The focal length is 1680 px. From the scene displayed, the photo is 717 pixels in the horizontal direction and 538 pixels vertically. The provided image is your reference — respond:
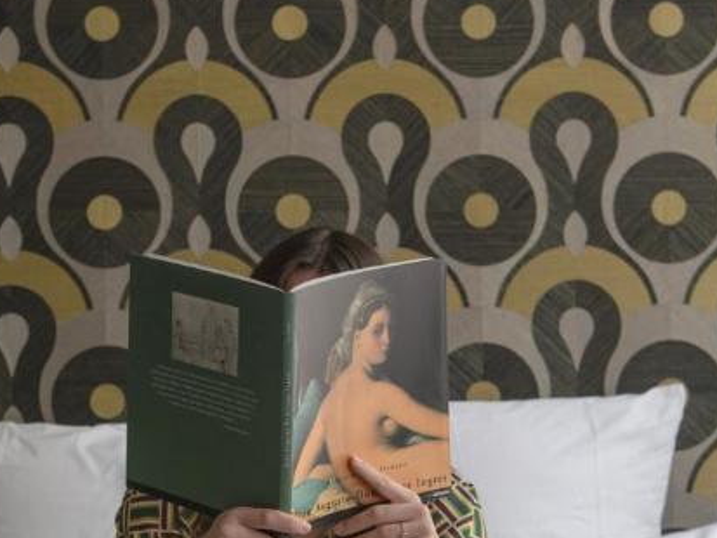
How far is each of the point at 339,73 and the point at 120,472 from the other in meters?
0.81

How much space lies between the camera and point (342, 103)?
9.83 ft

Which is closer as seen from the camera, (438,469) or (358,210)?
(438,469)

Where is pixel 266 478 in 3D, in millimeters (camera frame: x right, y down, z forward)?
(-97, 222, 1768)

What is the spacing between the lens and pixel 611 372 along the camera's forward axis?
3.00 m

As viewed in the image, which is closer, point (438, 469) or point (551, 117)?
point (438, 469)

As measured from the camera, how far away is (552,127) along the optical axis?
3.02 m

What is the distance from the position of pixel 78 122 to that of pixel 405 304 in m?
1.25

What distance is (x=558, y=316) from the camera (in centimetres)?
300

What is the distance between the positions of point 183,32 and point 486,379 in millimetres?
815

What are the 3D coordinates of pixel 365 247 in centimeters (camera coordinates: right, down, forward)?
(1, -3, 211)

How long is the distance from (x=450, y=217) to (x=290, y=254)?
932 millimetres

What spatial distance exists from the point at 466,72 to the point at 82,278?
77 cm

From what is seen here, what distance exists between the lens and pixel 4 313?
9.64ft

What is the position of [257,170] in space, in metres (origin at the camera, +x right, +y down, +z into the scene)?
(-0.18, -0.17, 2.98)

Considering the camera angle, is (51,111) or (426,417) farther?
(51,111)

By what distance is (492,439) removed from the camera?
2.75 metres

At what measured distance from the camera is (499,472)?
2.72 meters

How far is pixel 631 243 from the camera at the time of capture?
9.89ft

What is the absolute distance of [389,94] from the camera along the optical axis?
9.85ft

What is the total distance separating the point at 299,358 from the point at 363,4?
54.5 inches
